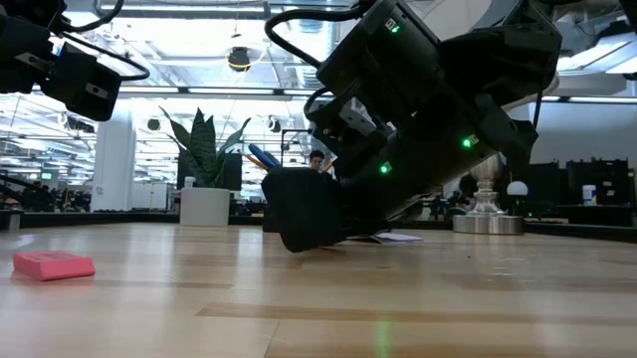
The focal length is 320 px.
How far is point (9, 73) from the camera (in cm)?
31.2
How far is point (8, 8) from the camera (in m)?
0.306
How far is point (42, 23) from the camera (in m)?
0.330
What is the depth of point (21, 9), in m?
0.314
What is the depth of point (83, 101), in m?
0.367
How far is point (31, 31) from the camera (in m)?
0.254
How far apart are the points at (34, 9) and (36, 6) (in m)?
0.004
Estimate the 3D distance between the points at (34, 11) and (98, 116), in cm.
11.1
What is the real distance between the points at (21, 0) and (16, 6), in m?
0.007
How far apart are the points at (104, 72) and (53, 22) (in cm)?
6.2
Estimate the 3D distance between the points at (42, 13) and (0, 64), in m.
0.071
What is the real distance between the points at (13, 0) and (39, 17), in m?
0.022
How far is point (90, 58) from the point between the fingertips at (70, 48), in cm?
1.7
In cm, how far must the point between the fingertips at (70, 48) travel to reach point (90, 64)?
1.8
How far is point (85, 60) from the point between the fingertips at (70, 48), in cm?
1.8
